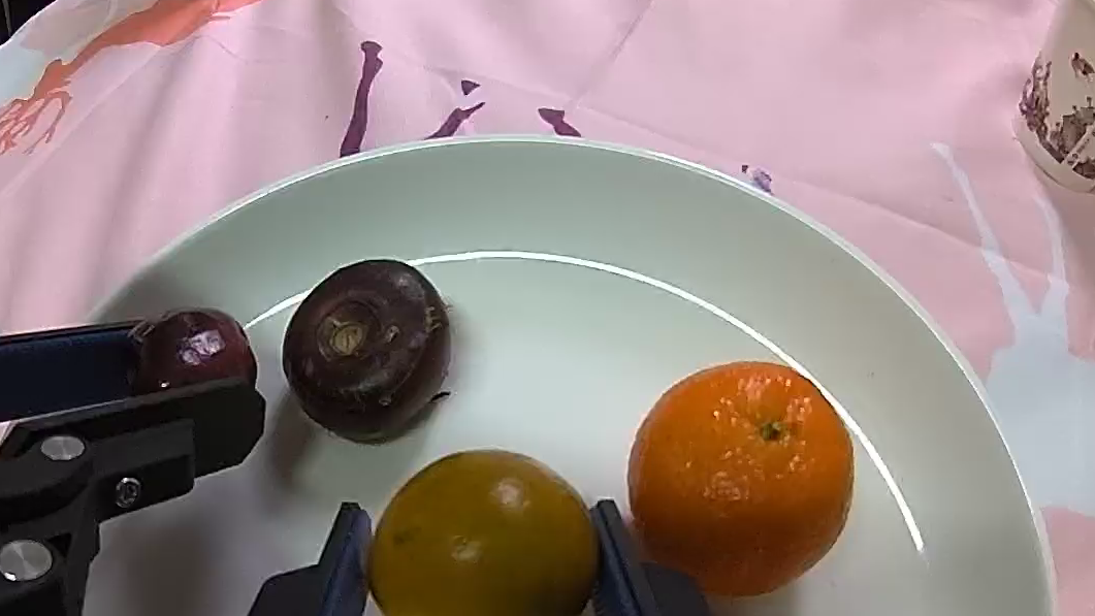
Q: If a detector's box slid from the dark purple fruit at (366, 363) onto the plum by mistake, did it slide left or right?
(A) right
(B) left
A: B
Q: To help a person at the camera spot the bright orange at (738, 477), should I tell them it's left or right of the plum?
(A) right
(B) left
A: A
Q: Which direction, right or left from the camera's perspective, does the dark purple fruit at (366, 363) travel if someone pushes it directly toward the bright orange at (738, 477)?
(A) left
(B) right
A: B
